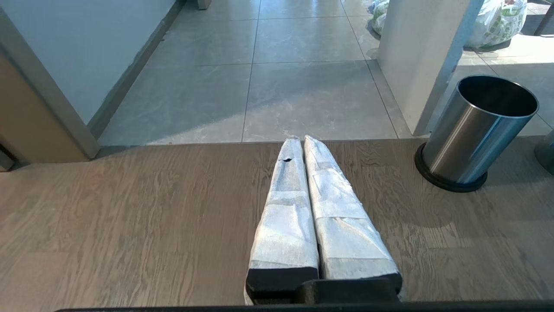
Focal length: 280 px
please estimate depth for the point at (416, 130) 41.7in
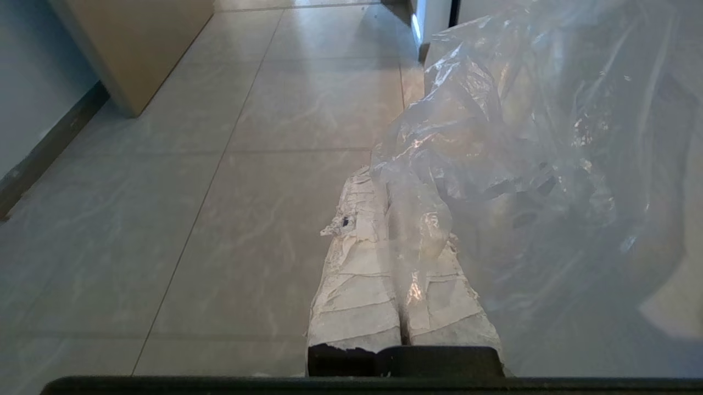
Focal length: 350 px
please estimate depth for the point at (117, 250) 36.6in
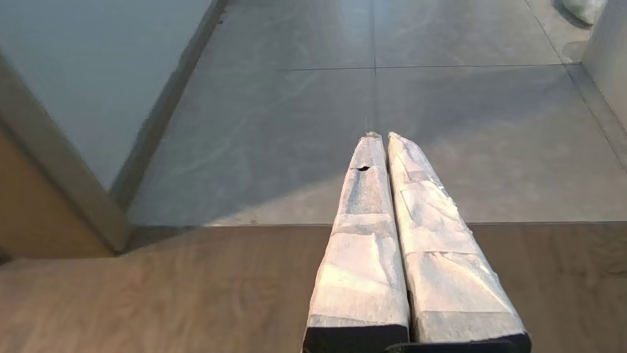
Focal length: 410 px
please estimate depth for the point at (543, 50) 50.7in
